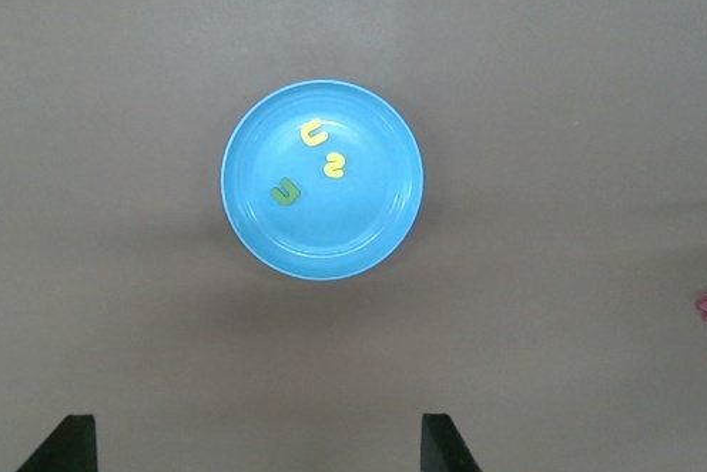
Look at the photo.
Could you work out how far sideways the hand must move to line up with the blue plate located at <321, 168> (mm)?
right 36 mm
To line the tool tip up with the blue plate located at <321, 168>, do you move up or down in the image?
up
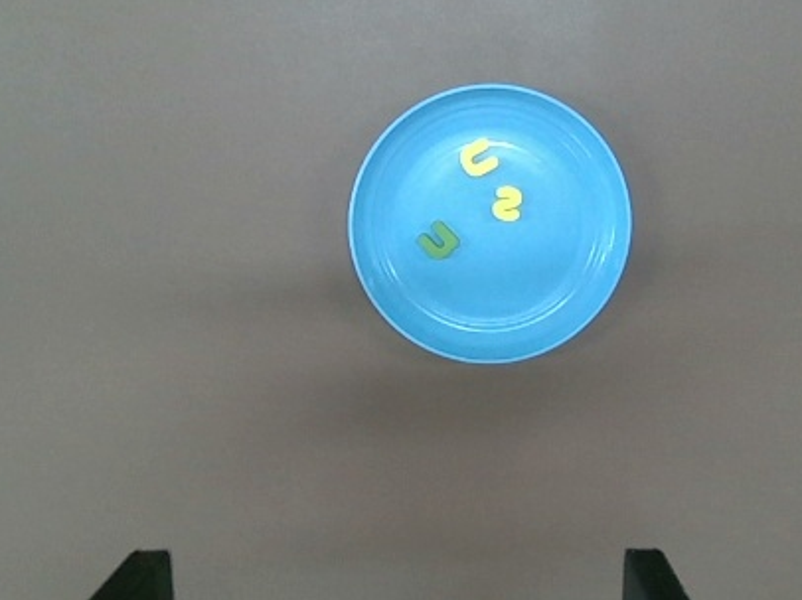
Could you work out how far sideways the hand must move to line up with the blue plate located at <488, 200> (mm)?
right 38 mm
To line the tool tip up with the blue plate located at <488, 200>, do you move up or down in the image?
up
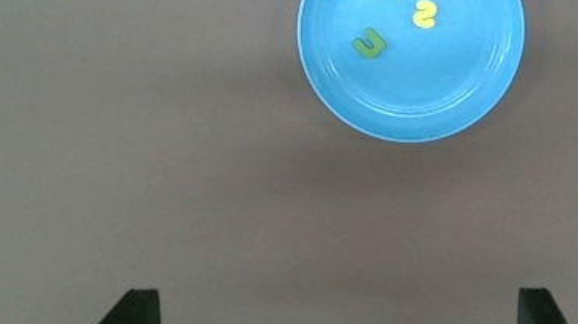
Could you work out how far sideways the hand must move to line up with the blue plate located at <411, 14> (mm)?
right 38 mm
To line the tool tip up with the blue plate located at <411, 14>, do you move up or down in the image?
up
